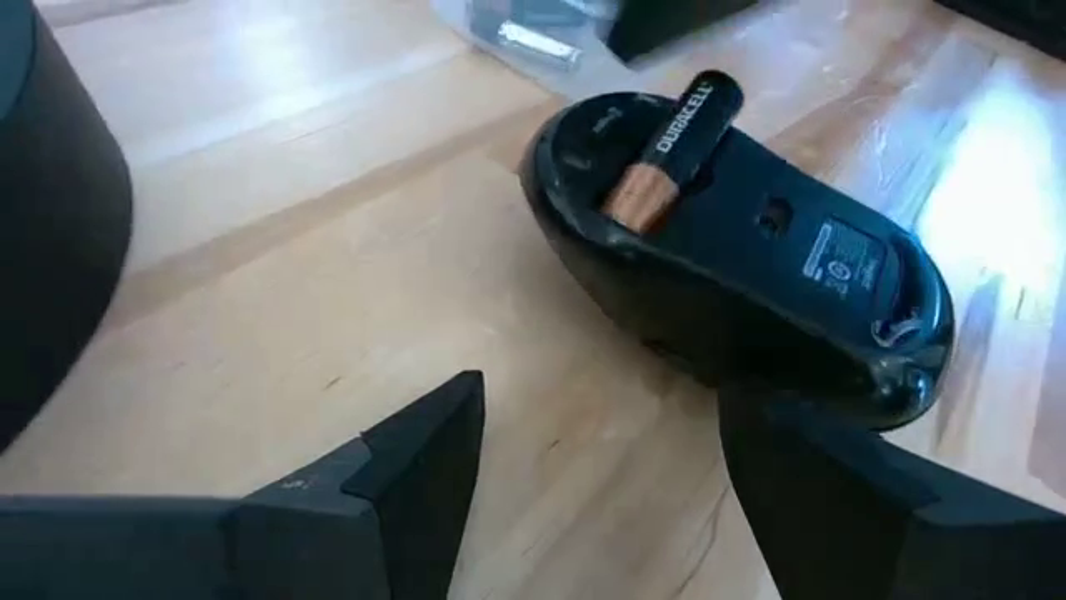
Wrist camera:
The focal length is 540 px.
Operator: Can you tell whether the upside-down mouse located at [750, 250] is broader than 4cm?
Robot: Yes
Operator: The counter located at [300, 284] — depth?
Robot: 13.5cm
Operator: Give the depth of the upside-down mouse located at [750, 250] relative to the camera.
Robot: 11.9cm
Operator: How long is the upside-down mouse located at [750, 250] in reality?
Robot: 10.5cm
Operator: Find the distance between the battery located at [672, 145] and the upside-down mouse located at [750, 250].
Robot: 3.0cm
